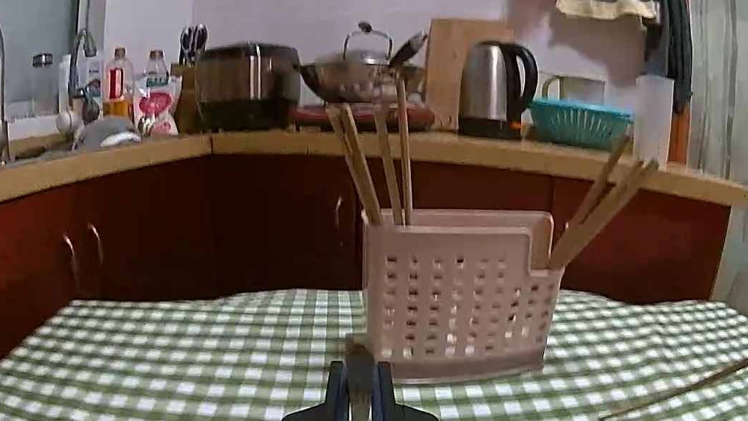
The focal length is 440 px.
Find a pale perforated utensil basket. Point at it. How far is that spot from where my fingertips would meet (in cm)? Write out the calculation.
Where the fingertips would meet: pixel (360, 383), depth: about 13.1 cm
Pale perforated utensil basket: pixel (458, 304), depth: about 36.7 cm
Forward = object depth - fingertip depth = 36.7 - 13.1 = 23.6 cm
Right of the fingertips: about 8.2 cm
Down from the fingertips: about -0.4 cm
Total distance = sqrt(forward^2 + right^2 + down^2) = sqrt(23.6^2 + 8.2^2 + (-0.4)^2) = 25.0 cm
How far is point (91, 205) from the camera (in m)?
0.65
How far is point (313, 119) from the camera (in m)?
0.95
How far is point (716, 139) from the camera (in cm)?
115.5
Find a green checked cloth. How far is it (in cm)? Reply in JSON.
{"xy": [136, 385], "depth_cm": 36.3}
